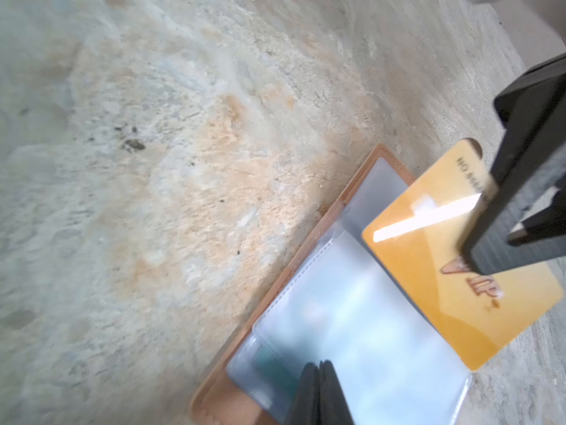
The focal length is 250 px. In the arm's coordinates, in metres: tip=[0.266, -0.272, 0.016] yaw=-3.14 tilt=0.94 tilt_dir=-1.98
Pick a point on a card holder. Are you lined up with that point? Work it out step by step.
Card holder: pixel (233, 417)
Going straight down, the gripper lands at: (298, 372)
Offset right in the picture: about -0.026 m
Offset up in the picture: about -0.012 m
Picture right, in the arm's axes = (cos(yaw), sin(yaw)) = (cos(-3.14), sin(-3.14)) = (-1.000, -0.002)
Picture up, in the arm's axes = (-sin(yaw), cos(yaw)) = (0.002, -1.000)
Move = offset right * picture right + offset up * picture up = -0.026 * (-1.000, -0.002) + (-0.012) * (0.002, -1.000) = (0.026, 0.012) m
Target = tip + move = (0.266, -0.272) + (0.026, 0.012) = (0.292, -0.260) m
Distance to move = sqrt(0.026^2 + 0.012^2) = 0.029 m
Lined up (within 0.02 m)? 0.029 >= 0.02, so no
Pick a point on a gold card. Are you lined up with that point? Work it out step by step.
Gold card: pixel (467, 302)
Going straight down, the gripper lands at: (298, 372)
Offset right in the picture: about 0.061 m
Offset up in the picture: about 0.025 m
Picture right, in the arm's axes = (cos(yaw), sin(yaw)) = (cos(-3.14), sin(-3.14)) = (-1.000, -0.002)
Picture up, in the arm's axes = (-sin(yaw), cos(yaw)) = (0.002, -1.000)
Move = offset right * picture right + offset up * picture up = 0.061 * (-1.000, -0.002) + 0.025 * (0.002, -1.000) = (-0.061, -0.025) m
Target = tip + move = (0.266, -0.272) + (-0.061, -0.025) = (0.205, -0.297) m
Distance to move = sqrt((-0.061)^2 + (-0.025)^2) = 0.066 m
Lined up (within 0.02 m)? 0.066 >= 0.02, so no
